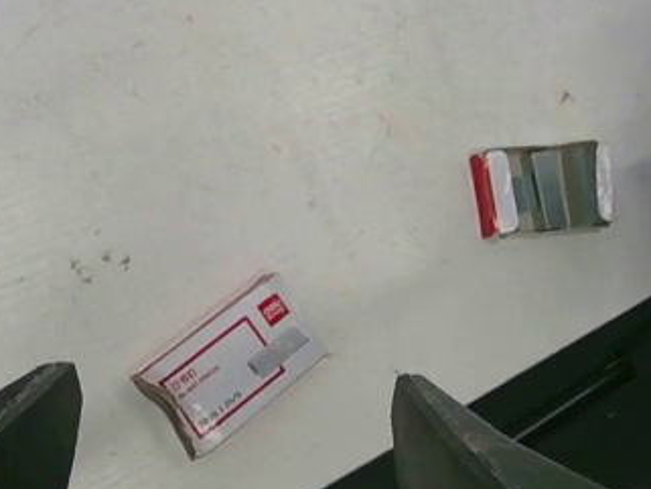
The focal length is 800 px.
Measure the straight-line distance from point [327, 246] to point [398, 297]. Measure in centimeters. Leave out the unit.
3.9
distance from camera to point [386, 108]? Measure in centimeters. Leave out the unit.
35.3
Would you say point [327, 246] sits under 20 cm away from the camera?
nope
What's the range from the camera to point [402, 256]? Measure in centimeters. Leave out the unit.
34.6
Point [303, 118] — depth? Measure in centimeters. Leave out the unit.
33.6
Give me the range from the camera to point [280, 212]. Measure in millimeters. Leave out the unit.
325
